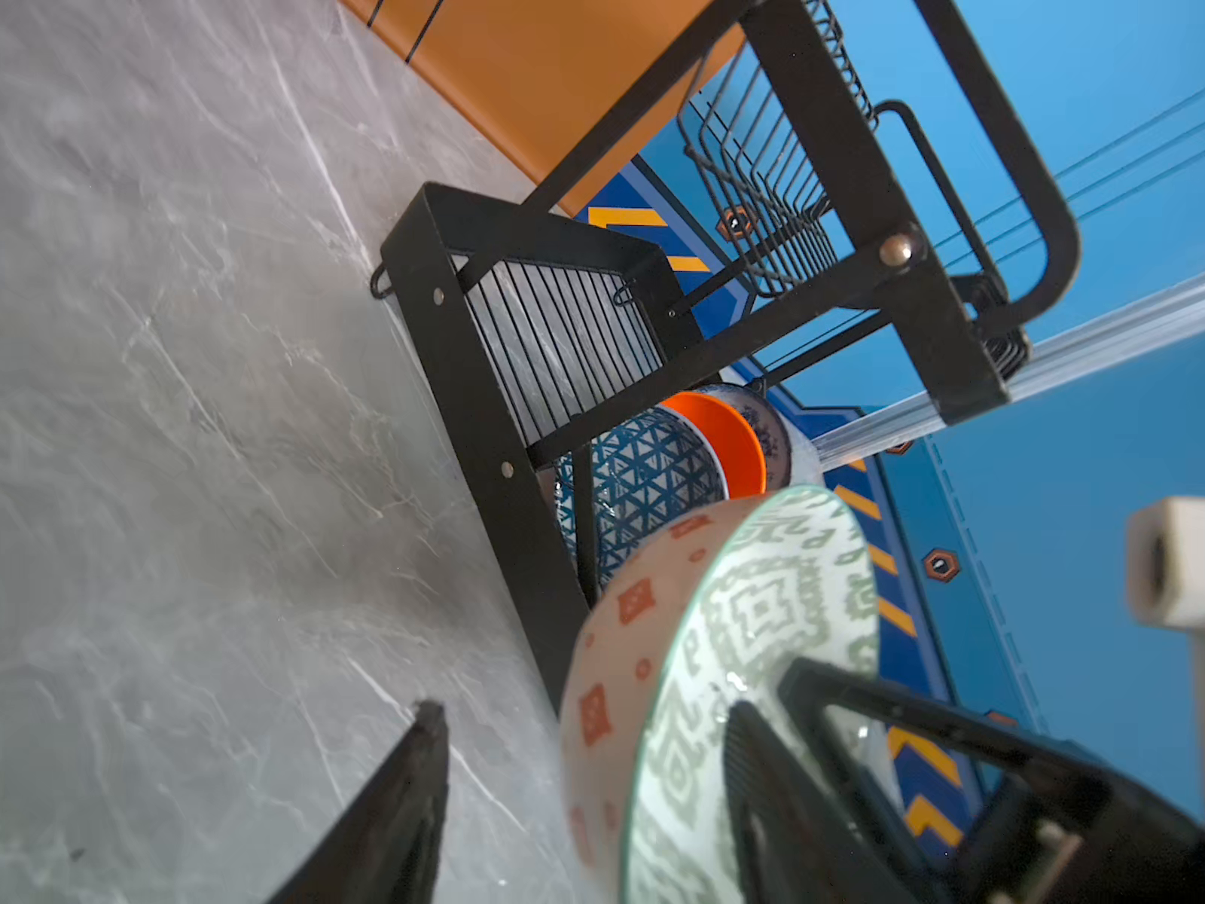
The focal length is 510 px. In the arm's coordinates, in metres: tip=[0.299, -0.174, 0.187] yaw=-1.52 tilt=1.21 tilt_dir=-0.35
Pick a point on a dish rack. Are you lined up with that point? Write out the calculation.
Dish rack: at (484, 407)
Going straight down, the gripper lands at: (257, 770)
Offset right in the picture: about 0.041 m
Offset up in the picture: about 0.150 m
Picture right, in the arm's axes = (cos(yaw), sin(yaw)) = (cos(-1.52), sin(-1.52)) = (0.051, -0.999)
Picture up, in the arm's axes = (-sin(yaw), cos(yaw)) = (0.999, 0.051)
Move = offset right * picture right + offset up * picture up = 0.041 * (0.051, -0.999) + 0.150 * (0.999, 0.051) = (0.152, -0.033) m
Target = tip + move = (0.299, -0.174) + (0.152, -0.033) = (0.451, -0.207) m
Length of the move = sqrt(0.152^2 + (-0.033)^2) = 0.156 m
Lined up (within 0.02 m)? 0.156 >= 0.02, so no
